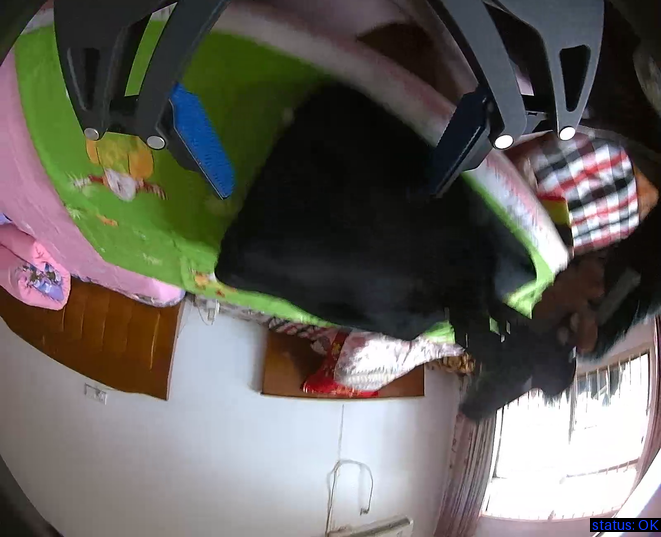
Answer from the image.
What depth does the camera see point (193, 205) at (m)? 0.24 m from the camera.
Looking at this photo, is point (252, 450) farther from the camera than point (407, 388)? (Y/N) N
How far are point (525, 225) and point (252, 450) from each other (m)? Close to 1.86 m.
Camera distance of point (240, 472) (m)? Roughly 1.21 m.
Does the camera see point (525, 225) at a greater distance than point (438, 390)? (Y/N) N
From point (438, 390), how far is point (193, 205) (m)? 2.68 m
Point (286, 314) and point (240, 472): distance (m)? Around 1.50 m, point to point.
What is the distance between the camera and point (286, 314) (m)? Around 0.62 m.
